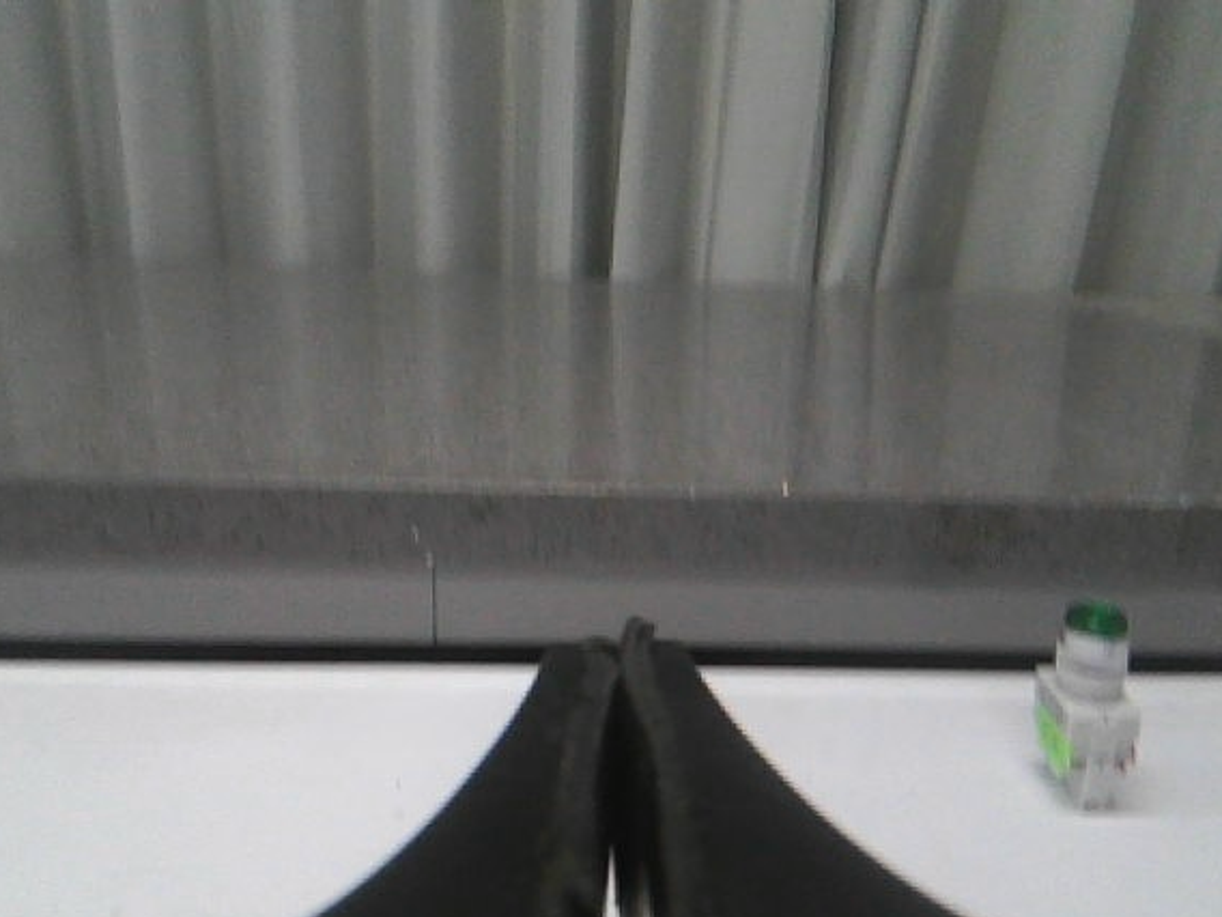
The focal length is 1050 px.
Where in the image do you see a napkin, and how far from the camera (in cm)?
no napkin in this image
